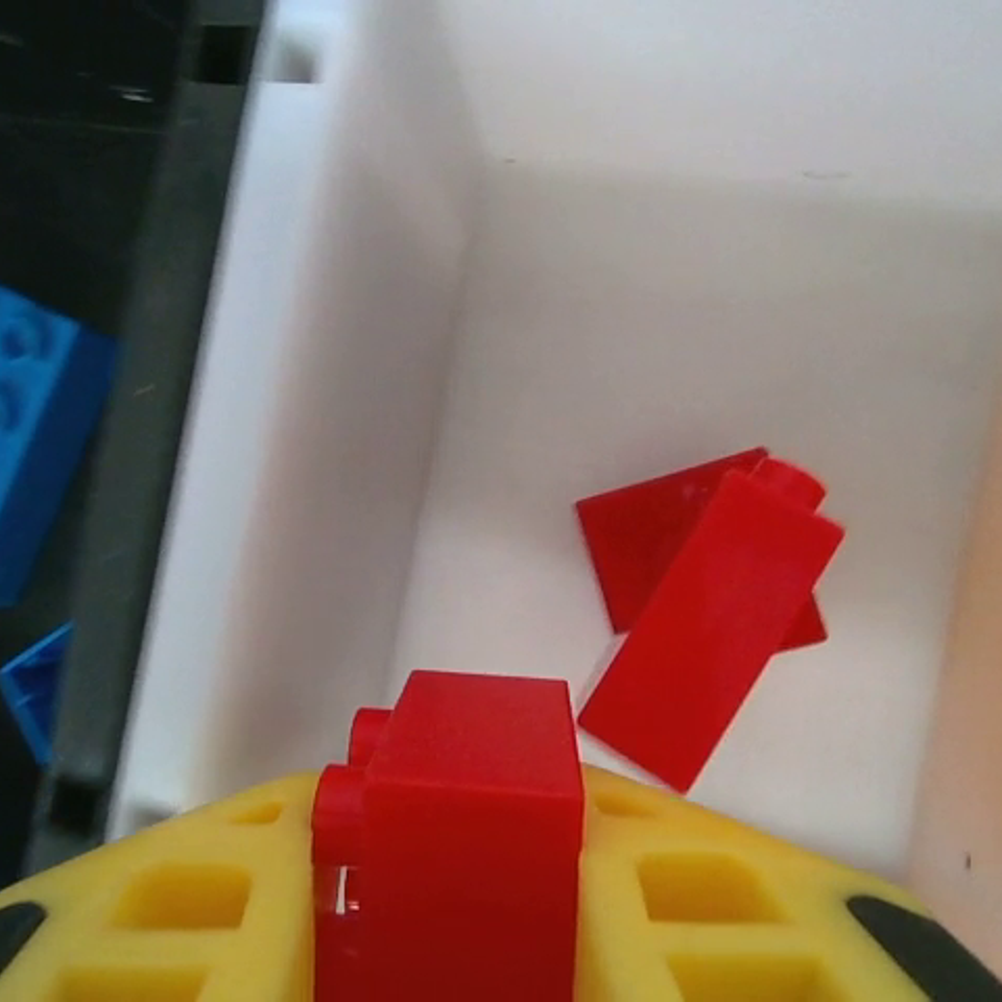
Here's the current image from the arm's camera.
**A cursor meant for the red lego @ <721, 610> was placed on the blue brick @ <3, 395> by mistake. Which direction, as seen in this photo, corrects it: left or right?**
right

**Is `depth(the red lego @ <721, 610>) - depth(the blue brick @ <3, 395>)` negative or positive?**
negative

